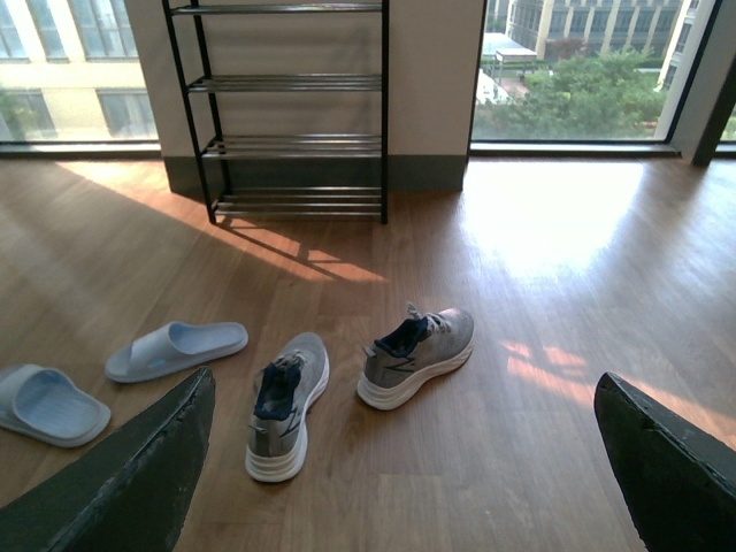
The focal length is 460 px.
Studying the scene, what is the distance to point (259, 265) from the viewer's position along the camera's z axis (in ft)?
3.604

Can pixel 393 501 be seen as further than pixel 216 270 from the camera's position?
No

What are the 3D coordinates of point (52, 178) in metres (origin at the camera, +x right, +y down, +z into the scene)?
(-1.106, -0.360, 1.588)

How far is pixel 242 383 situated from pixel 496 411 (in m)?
0.427

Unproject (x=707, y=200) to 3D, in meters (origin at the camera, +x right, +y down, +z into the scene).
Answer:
(1.051, -0.251, 1.403)

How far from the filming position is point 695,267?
42.59 inches

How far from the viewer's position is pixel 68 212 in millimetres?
1354

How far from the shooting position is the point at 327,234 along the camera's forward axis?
1.229 m

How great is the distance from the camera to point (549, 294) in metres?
0.991

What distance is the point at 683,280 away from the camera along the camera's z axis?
3.413 feet

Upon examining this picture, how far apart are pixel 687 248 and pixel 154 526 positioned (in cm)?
137.7

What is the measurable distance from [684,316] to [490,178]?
796 mm

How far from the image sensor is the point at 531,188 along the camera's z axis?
1.491m

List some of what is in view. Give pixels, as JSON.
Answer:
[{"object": "shoe rack", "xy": [293, 109]}]

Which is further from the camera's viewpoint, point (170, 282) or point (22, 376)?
point (170, 282)

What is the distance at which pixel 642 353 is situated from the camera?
2.747 feet

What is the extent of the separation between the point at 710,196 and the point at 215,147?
156.3 cm
